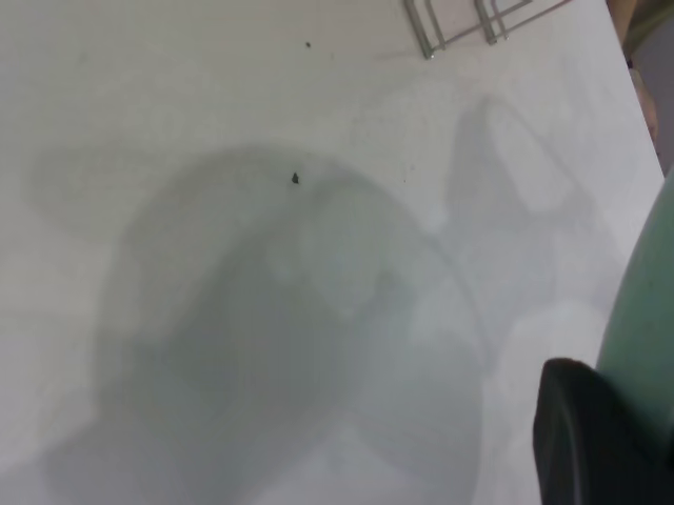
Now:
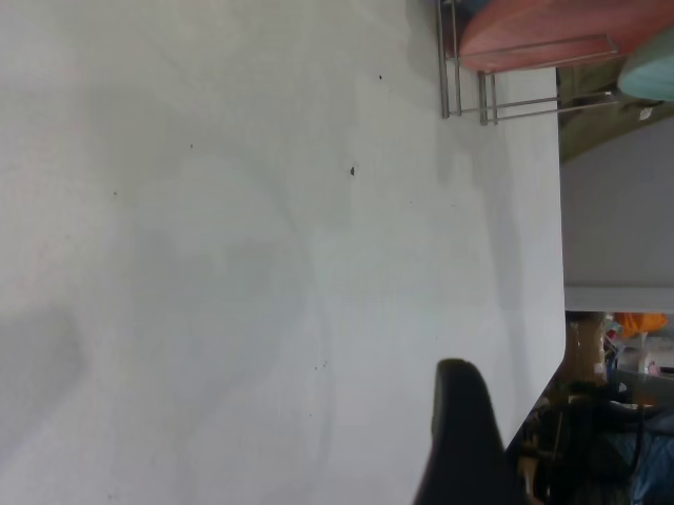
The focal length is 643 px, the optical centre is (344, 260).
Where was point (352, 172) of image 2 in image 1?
[295, 180]
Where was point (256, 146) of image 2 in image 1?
[120, 209]
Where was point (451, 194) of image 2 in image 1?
[464, 145]
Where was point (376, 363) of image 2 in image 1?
[407, 394]
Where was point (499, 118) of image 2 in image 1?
[511, 27]
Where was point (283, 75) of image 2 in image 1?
[140, 101]
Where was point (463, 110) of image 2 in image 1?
[452, 38]
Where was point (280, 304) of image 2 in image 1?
[226, 390]
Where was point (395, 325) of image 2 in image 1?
[423, 336]
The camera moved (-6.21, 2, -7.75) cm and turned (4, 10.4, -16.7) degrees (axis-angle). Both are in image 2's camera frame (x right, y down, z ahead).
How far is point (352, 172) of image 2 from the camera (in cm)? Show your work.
In image 1: (295, 180)
Lens distortion: small
Corrected for the turn = (295, 180) rotated by (-4, -10.4, 16.7) degrees = (196, 195)
Shift in x = 196 - 352 = -156 px
Pixels from centre = 196 - 344 = -148 px
Depth = (focal length · move right - pixels from centre · move ahead) / shift = (643 · (-6.21) - (-148) · (-7.75)) / (-156) = (-3993.03 - 1147) / (-156) = -5140.03 / (-156) = 32.9 cm
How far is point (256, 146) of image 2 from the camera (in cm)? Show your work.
In image 1: (120, 209)
Lens distortion: small
Corrected for the turn = (120, 209) rotated by (-4, -10.4, 16.7) degrees = (3, 167)
Shift in x = 3 - 256 = -253 px
Pixels from centre = 3 - 344 = -341 px
Depth = (focal length · move right - pixels from centre · move ahead) / shift = (643 · (-6.21) - (-341) · (-7.75)) / (-253) = (-3993.03 - 2642.75) / (-253) = -6635.78 / (-253) = 26.2 cm
